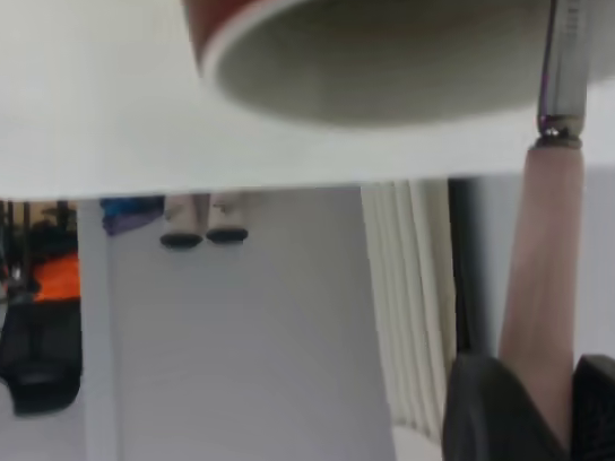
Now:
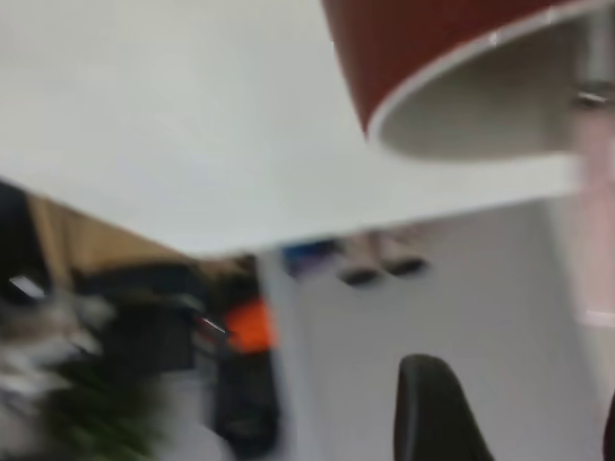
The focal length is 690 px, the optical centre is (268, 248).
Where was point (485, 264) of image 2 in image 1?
[300, 241]
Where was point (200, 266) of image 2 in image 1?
[8, 208]
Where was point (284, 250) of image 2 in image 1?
[103, 203]
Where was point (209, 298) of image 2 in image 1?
[13, 245]
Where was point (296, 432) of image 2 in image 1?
[95, 391]
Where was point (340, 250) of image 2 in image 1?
[162, 210]
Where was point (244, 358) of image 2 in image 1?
[47, 311]
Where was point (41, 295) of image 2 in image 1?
out of view
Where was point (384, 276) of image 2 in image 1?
[204, 241]
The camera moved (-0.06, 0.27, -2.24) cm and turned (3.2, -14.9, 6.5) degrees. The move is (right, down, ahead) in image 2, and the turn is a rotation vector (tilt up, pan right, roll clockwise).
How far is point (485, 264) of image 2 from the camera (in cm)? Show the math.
Match in image 1: (300, 241)
Lens distortion: small
Without the rotation = (300, 241) rotated by (-3.2, 14.9, -6.5) degrees = (487, 266)
Shift in x = 487 - 485 = 2 px, too small to triangulate
Depth by eye ≈ 148.1 cm
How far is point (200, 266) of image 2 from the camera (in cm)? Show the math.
Match in image 1: (8, 208)
Lens distortion: small
Without the rotation = (8, 208) rotated by (-3.2, 14.9, -6.5) degrees = (198, 266)
Shift in x = 198 - 200 = -2 px, too small to triangulate
Depth by eye ≈ 306.5 cm
